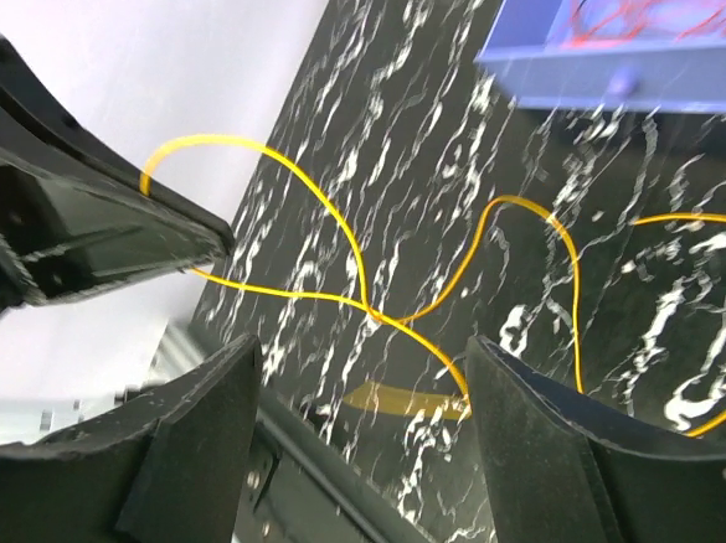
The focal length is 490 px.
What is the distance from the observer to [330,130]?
669 millimetres

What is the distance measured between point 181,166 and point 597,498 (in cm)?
81.1

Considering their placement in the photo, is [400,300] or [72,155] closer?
[72,155]

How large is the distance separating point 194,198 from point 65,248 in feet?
2.08

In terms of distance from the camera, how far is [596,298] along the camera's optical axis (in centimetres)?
35.3

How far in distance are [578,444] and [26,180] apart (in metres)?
0.21

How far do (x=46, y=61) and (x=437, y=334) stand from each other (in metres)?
0.62

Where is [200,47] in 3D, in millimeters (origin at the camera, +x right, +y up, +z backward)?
(-249, 343, -749)

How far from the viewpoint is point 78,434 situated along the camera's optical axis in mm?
73

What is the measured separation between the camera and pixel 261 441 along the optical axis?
558 millimetres

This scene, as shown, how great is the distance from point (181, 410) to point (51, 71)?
73.6 cm

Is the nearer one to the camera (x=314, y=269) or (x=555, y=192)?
(x=555, y=192)

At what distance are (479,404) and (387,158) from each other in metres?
0.47

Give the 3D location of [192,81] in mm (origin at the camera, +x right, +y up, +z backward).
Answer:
(-263, 295, -756)

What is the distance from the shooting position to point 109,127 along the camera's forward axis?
706 mm

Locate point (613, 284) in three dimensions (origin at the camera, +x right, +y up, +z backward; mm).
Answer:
(181, -9, -347)

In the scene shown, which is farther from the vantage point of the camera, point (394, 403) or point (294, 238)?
point (294, 238)

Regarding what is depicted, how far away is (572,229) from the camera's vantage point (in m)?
0.38

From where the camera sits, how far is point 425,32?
58.6 cm

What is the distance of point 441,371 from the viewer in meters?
0.43

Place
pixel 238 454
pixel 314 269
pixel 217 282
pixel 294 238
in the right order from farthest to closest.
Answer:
1. pixel 217 282
2. pixel 294 238
3. pixel 314 269
4. pixel 238 454

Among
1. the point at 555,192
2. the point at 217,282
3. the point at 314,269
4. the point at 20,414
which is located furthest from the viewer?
the point at 217,282

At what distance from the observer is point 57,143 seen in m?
0.19
